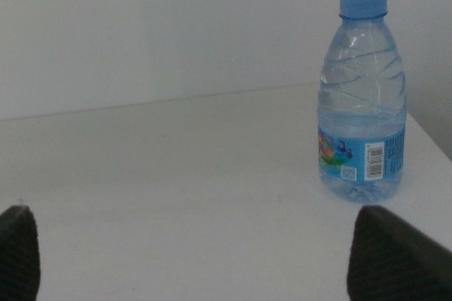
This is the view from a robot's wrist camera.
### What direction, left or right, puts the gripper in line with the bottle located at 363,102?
Should be right.

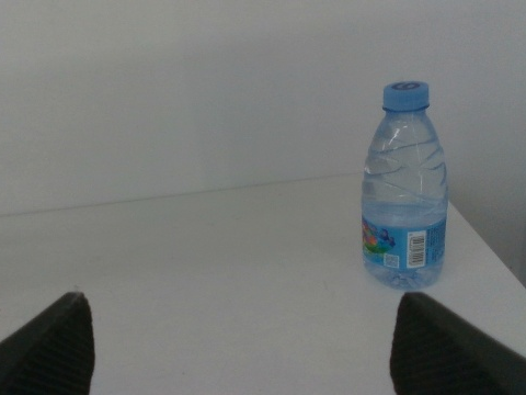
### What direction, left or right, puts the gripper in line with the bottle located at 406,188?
Should be right.

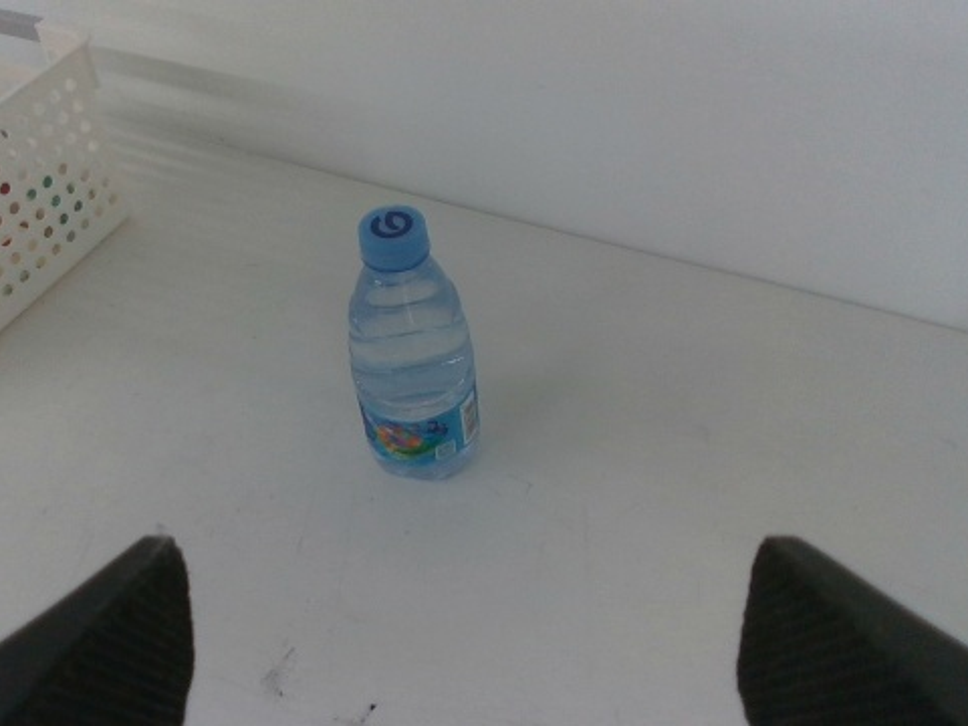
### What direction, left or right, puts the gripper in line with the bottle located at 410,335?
Should be left.

